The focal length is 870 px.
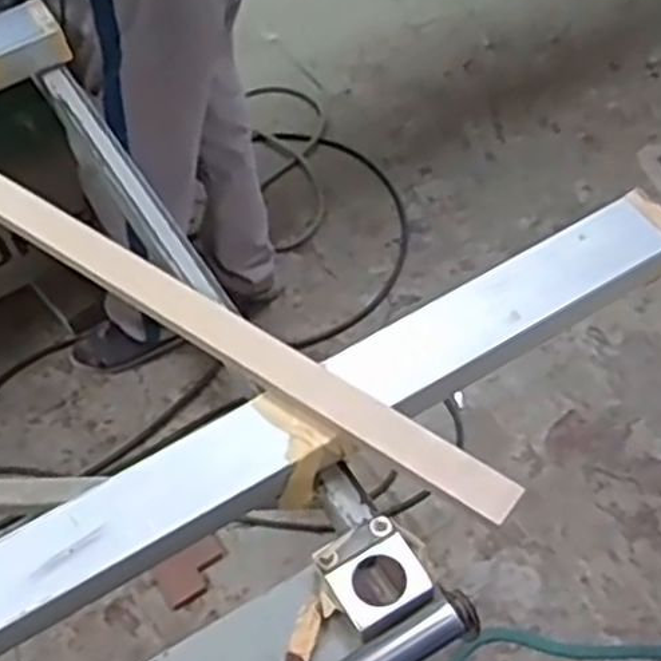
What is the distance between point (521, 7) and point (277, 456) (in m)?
1.889

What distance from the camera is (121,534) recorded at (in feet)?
2.109

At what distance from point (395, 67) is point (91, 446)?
3.863 ft

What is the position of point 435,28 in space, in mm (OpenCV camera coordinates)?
(262, -747, 2291)

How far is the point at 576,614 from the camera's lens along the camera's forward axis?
1430mm

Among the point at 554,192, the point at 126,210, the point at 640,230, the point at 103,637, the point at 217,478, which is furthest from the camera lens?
the point at 554,192

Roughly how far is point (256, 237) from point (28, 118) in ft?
1.542

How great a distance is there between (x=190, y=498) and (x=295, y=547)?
875mm

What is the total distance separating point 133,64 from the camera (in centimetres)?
123.6

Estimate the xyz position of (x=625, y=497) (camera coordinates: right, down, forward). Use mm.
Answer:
(535, 302, 1551)

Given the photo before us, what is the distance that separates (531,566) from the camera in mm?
1486

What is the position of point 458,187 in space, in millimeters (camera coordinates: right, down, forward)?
(282, -309, 1977)

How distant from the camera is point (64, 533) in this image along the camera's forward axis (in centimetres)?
64.2

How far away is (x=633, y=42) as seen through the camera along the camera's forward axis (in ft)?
7.192

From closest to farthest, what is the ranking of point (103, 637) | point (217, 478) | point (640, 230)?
point (217, 478) → point (640, 230) → point (103, 637)

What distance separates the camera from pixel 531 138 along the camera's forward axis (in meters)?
2.027

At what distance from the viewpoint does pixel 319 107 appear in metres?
2.101

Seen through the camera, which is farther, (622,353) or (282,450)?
(622,353)

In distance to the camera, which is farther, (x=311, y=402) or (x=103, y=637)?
(x=103, y=637)

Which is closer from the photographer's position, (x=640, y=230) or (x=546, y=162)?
(x=640, y=230)

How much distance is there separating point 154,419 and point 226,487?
1067 millimetres

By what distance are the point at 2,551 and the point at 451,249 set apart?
139.3 centimetres

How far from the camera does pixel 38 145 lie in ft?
4.781
